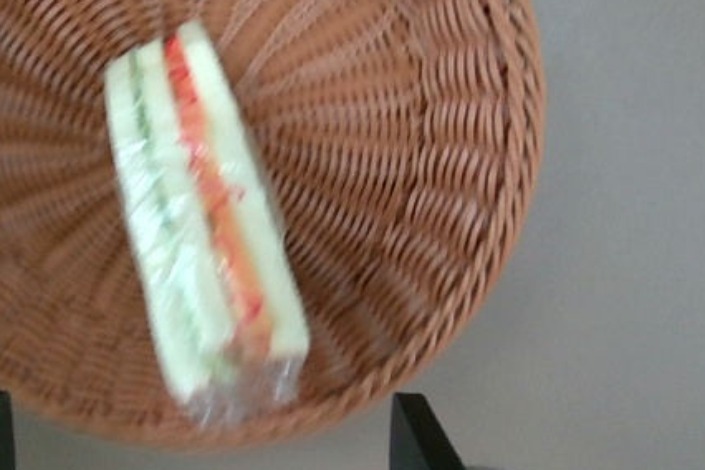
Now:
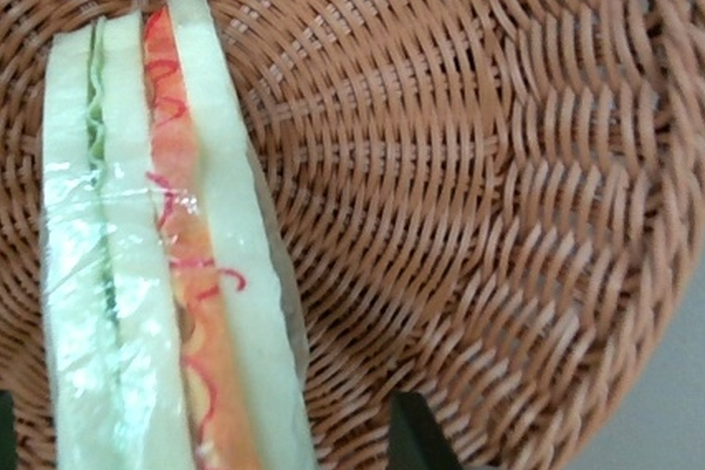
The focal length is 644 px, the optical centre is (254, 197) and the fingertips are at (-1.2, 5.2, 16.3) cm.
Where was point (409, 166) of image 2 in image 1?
[355, 120]
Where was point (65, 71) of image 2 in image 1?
[117, 84]
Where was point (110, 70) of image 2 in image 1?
[146, 78]
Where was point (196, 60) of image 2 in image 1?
[200, 66]
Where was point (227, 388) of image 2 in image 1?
[237, 250]
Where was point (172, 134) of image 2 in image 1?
[190, 114]
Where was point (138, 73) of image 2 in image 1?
[164, 78]
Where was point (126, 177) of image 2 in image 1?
[165, 144]
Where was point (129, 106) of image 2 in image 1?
[161, 100]
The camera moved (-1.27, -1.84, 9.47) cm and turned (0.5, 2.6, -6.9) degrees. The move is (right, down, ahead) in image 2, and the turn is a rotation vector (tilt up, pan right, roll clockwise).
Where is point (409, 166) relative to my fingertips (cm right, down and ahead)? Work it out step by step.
In image 1: (355, 120)
Lens distortion: small
With the camera's turn undone = (355, 120) rotated by (-0.5, -2.6, 6.9) degrees = (333, 137)
Shift in x = 333 - 409 = -76 px
Pixels from centre = 333 - 254 = 79 px
Depth = (focal length × move right - pixels from centre × move ahead) / shift = (644 × (-1.27) - 79 × 9.47) / (-76) = (-817.88 - 748.13) / (-76) = -1566.01 / (-76) = 20.6 cm
Right of the camera = (x - centre x) × depth / focal length = (409 - 254) × 20.6 / 644 = 5.0 cm
Down from the camera = (y - centre y) × depth / focal length = (166 - 197) × 20.6 / 644 = -1.0 cm
Offset = (right, down, depth) - fingertips = (5.0, -1.0, 20.6) - (-1.2, 5.2, 16.3) = (6.2, -6.2, 4.3) cm
Between the fingers? no
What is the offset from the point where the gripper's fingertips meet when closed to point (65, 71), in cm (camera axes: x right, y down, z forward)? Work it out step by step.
In image 1: (117, 84)
Lens distortion: small
With the camera's turn undone = (117, 84) rotated by (-0.5, -2.6, 6.9) degrees = (101, 71)
Shift in x = 101 - 65 = 36 px
Pixels from centre = 101 - 254 = -153 px
Depth = (focal length × move right - pixels from centre × move ahead) / shift = (644 × (-1.27) - (-153) × 9.47) / 36 = (-817.88 - (-1448.91)) / 36 = 631.03 / 36 = 17.5 cm
Right of the camera = (x - centre x) × depth / focal length = (65 - 254) × 17.5 / 644 = -5.1 cm
Down from the camera = (y - centre y) × depth / focal length = (71 - 197) × 17.5 / 644 = -3.4 cm
Offset = (right, down, depth) - fingertips = (-5.1, -3.4, 17.5) - (-1.2, 5.2, 16.3) = (-3.9, -8.6, 1.2) cm
Between the fingers? no
